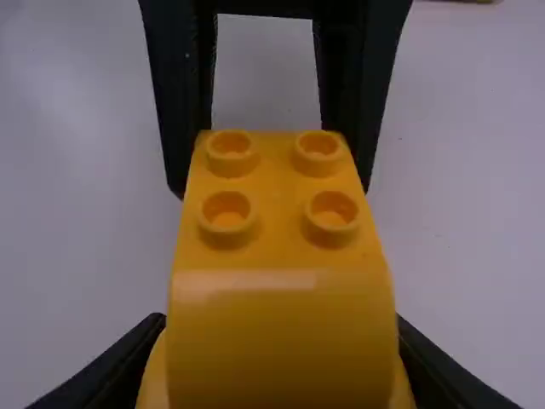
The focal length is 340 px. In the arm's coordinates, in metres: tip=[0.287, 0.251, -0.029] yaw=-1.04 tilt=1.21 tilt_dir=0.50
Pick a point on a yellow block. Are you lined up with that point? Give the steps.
Yellow block: pixel (281, 321)
Spot straight below the gripper: (275, 331)
Offset right in the image ≈ -0.001 m
Offset up in the image ≈ -0.014 m (as if seen from straight overhead; perspective puts the point's pixel above the landing spot)
Image right, in the arm's axes = (cos(yaw), sin(yaw)) = (cos(-1.04), sin(-1.04)) = (0.506, -0.862)
Image up, in the arm's axes = (-sin(yaw), cos(yaw)) = (0.862, 0.506)
Move = offset right × image right + offset up × image up = -0.001 × (0.506, -0.862) + (-0.014) × (0.862, 0.506) = (-0.013, -0.006) m
Target = tip + move = (0.287, 0.251) + (-0.013, -0.006) = (0.274, 0.245) m
Distance to move = √((-0.013)² + (-0.006)²) = 0.014 m
Lined up (within 0.02 m)? 0.014 < 0.02, so yes
